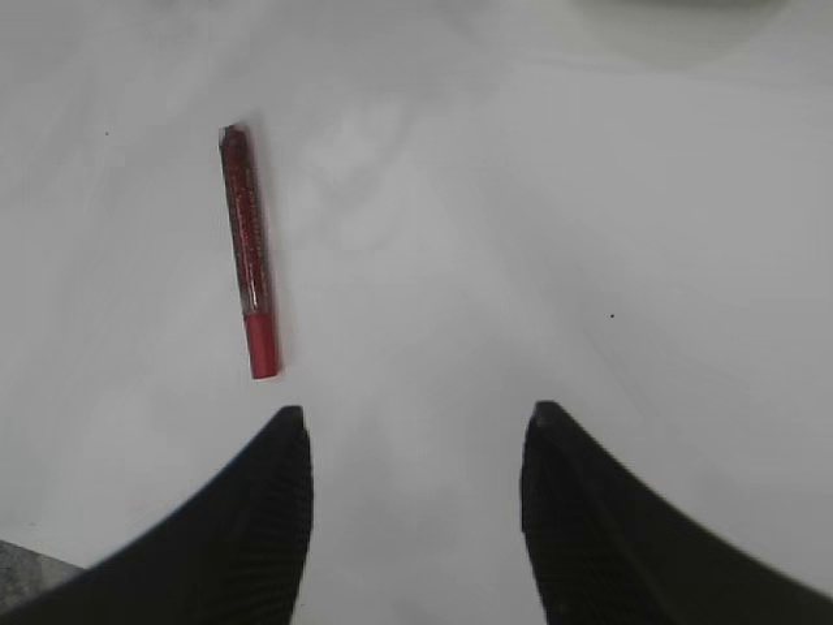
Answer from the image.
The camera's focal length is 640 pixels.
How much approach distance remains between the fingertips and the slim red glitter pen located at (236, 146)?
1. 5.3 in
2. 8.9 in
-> 2
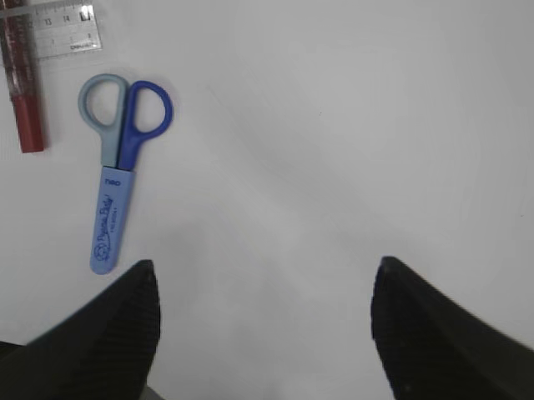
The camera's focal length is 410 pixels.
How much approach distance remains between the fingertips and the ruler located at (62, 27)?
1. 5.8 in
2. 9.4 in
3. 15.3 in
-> 1
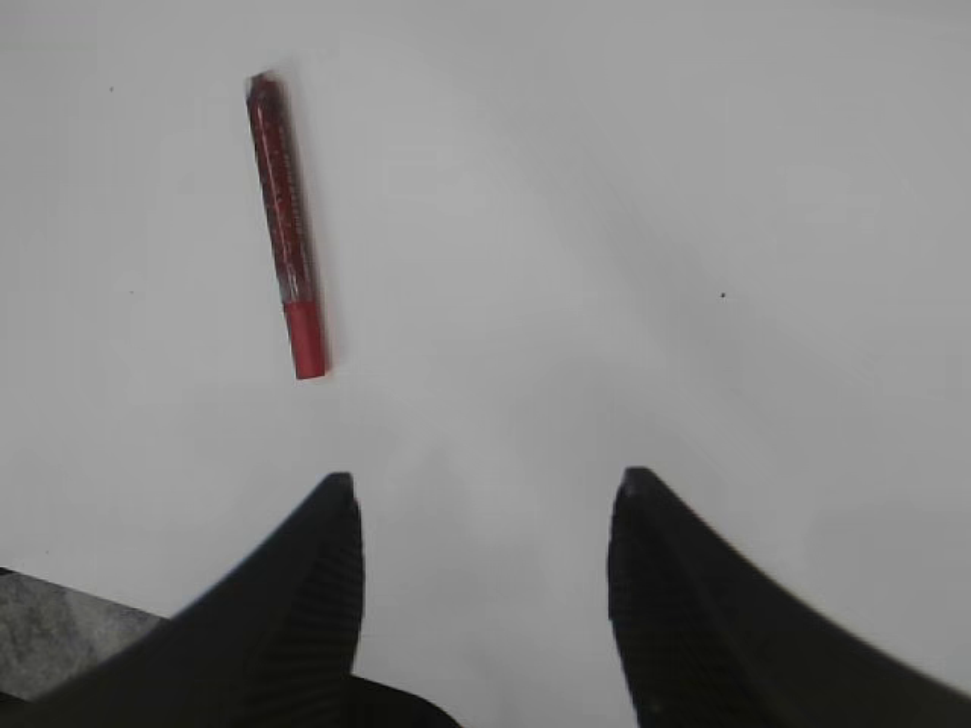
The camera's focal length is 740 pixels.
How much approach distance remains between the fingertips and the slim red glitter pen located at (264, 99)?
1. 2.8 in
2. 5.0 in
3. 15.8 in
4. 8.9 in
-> 4
